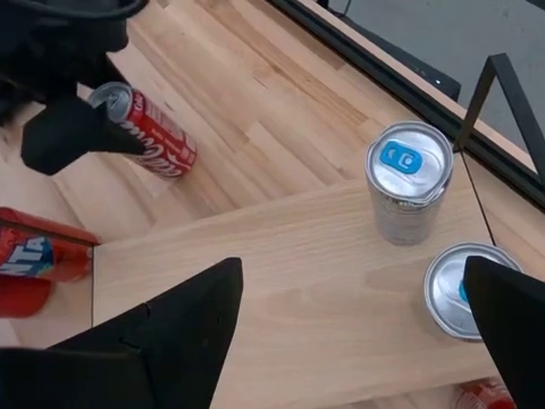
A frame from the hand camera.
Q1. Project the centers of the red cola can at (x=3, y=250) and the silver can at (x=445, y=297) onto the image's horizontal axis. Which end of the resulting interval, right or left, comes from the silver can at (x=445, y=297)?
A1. right

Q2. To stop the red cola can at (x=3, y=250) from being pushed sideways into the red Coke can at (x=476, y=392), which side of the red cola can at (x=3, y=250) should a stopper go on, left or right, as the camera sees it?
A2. right

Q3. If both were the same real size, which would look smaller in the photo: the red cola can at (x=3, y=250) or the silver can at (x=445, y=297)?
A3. the red cola can

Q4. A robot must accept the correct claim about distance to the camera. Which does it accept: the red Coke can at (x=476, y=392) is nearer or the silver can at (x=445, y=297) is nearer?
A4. the silver can is nearer

